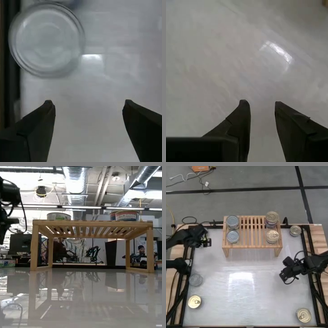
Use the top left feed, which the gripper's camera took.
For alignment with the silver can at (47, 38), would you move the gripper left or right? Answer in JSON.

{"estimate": "left"}

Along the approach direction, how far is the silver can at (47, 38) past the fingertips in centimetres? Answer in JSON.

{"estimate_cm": 10.4}

